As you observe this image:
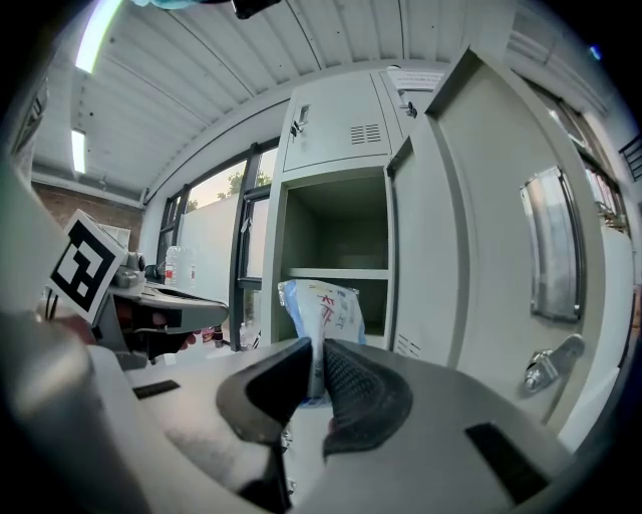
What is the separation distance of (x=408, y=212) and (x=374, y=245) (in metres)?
0.441

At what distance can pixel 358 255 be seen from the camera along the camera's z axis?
661 mm

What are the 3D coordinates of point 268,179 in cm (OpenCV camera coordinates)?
(-51.3, -79.3, 132.1)

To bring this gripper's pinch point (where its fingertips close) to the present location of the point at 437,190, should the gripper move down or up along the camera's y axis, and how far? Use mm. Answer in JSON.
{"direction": "up", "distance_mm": 132}

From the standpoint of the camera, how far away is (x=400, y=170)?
22.5 cm

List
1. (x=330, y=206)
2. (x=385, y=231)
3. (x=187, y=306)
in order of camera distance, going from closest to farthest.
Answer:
(x=187, y=306) < (x=330, y=206) < (x=385, y=231)

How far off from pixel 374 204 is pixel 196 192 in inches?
106.38

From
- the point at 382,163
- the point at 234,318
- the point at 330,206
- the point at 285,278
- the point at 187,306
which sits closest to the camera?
the point at 187,306

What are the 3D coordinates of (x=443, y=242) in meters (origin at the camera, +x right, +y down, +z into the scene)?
(0.127, -0.019, 0.132)

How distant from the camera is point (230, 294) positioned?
1.226 meters

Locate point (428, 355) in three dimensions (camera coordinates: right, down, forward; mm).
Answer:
(123, 109, 136)

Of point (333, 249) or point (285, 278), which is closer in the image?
point (285, 278)

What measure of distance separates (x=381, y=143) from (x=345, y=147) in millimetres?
81

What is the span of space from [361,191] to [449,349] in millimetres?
410

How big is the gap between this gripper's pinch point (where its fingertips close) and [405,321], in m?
0.171

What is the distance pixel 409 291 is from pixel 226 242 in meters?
1.653

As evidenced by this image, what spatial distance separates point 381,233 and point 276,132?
62.01 inches

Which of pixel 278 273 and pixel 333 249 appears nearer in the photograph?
pixel 278 273

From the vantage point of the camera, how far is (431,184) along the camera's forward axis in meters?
0.145

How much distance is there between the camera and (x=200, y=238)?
162.0 centimetres

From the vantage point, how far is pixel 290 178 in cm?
33.5

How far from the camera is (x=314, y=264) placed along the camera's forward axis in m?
0.641

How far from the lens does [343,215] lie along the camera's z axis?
603mm

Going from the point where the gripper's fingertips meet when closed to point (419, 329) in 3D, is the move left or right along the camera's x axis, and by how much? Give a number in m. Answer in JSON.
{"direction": "right", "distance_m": 0.133}

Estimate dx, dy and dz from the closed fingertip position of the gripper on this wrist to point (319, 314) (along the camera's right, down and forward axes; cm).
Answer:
(0.5, -1.1, 0.8)

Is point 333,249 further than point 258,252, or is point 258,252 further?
point 258,252

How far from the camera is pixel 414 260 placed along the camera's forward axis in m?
0.193
